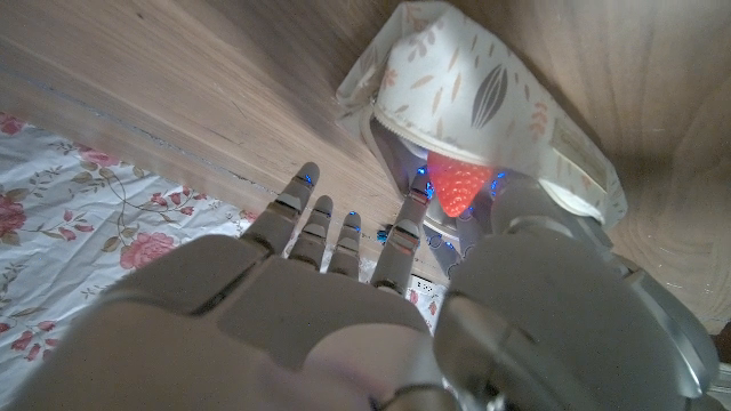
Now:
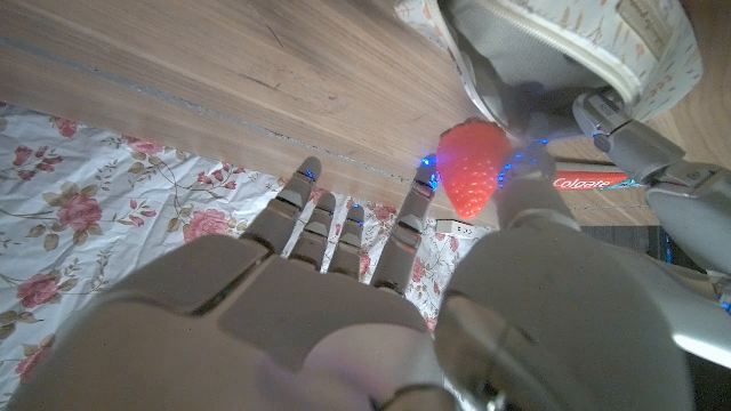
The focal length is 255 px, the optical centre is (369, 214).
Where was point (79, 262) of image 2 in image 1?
out of view
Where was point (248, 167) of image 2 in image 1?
[210, 195]
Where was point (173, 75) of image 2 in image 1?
[134, 112]
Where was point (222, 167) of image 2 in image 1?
[182, 190]
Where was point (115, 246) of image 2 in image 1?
[32, 259]
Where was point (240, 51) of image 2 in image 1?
[204, 111]
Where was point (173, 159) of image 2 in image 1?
[128, 174]
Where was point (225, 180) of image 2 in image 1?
[182, 205]
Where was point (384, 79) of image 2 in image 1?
[342, 162]
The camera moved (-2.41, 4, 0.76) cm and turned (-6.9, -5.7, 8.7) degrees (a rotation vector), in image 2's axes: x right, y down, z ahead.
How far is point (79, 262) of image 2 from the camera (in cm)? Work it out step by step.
Same point in image 1: out of view, so can't triangulate
Estimated depth ≈ 45.0 cm
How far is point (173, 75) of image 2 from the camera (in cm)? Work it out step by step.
Same point in image 1: (134, 112)
Lens distortion: small, but non-square pixels can throw off triangulation
Estimated depth ≈ 26.7 cm
